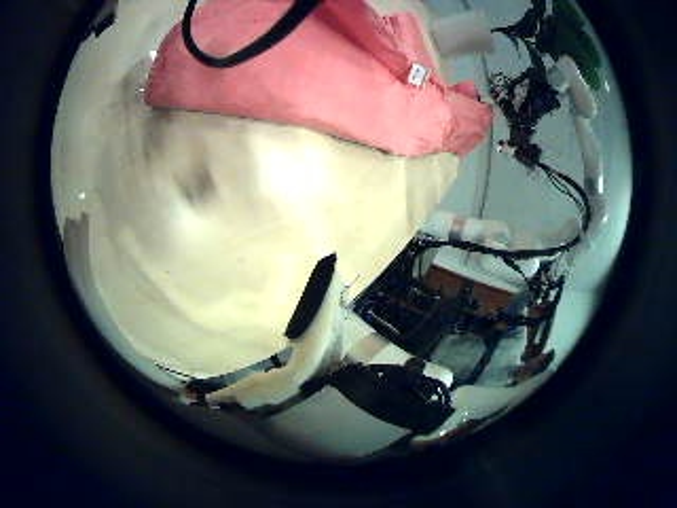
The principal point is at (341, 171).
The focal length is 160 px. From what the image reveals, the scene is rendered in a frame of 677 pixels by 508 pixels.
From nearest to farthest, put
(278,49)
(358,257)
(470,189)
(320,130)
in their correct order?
1. (278,49)
2. (320,130)
3. (358,257)
4. (470,189)

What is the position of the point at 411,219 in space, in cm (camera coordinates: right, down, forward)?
(18.5, 12.5, 39.0)

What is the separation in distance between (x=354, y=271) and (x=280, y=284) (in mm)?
146

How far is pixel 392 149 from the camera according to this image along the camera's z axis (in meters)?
0.252

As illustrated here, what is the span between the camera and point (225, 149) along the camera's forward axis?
4.98 inches

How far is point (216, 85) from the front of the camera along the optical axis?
91mm

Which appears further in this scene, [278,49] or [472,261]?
[472,261]

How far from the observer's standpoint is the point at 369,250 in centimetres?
28.8

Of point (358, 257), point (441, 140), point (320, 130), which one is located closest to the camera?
point (320, 130)

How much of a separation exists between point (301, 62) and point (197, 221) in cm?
18.1

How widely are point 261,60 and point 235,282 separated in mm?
230

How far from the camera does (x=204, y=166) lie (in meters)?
0.116

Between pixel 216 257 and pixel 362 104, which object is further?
pixel 362 104

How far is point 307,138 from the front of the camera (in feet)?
0.592

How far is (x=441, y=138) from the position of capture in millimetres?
333

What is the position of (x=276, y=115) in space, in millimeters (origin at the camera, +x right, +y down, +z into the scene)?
(-59, -51, 135)

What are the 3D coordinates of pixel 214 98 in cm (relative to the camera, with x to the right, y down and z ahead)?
(-9.6, -5.6, 9.4)

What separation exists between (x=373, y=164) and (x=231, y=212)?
0.210 metres

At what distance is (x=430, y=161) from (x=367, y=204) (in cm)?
27.8

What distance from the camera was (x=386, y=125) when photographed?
0.238 metres

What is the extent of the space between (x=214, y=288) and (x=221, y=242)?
0.216 ft

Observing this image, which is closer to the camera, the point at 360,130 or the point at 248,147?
the point at 248,147

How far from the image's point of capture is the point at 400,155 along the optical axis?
0.305m
